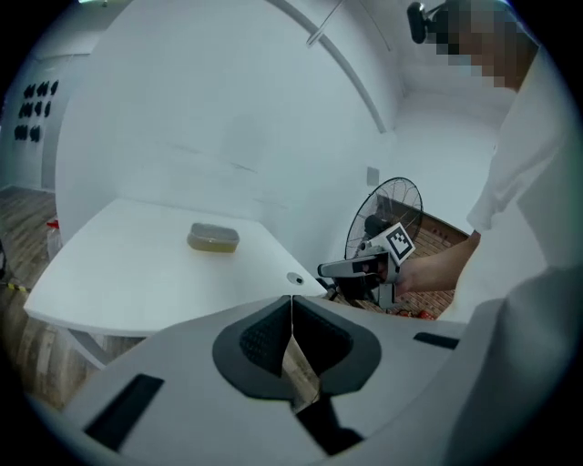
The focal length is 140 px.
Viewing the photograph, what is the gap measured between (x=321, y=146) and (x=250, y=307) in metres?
1.066

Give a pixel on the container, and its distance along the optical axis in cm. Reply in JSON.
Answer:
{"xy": [212, 239], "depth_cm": 39.5}

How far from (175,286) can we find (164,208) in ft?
1.539

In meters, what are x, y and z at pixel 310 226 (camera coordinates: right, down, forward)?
(0.161, -0.050, 1.193)

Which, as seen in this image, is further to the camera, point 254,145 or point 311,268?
point 311,268

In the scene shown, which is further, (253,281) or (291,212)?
(291,212)

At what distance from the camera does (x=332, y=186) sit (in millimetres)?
1138

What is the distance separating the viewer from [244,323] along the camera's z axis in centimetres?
6.4

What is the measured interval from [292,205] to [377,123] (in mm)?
1346

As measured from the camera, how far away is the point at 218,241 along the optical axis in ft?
1.327

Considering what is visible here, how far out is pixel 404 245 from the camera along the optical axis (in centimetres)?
22.4

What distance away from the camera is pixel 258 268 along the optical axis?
1.467 feet

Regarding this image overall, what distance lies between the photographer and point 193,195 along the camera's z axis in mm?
585

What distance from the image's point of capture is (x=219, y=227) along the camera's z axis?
476 mm

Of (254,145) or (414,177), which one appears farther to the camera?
(414,177)

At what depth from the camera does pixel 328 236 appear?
1433mm

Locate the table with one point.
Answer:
(137, 265)

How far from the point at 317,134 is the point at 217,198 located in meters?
0.770

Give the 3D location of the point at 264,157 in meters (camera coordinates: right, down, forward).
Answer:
(-0.152, -0.422, 0.709)
